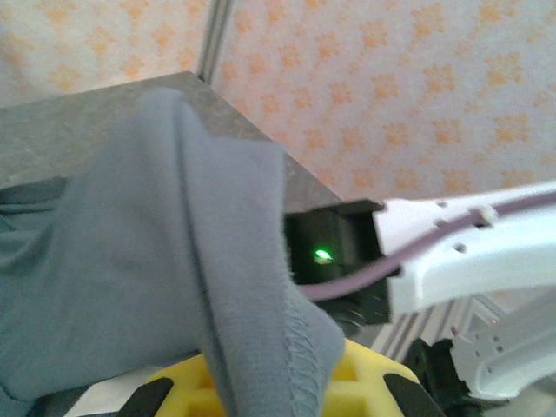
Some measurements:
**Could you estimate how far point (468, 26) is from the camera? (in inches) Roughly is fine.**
Looks like 21 inches.

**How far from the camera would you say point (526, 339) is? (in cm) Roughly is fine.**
The camera is 31 centimeters from point (526, 339).

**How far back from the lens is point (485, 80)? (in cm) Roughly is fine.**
It's about 54 centimeters away.

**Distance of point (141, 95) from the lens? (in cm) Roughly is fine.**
Estimated at 71 centimeters.

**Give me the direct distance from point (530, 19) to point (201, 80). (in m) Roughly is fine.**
About 0.68 meters apart.

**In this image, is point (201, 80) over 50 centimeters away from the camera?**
Yes

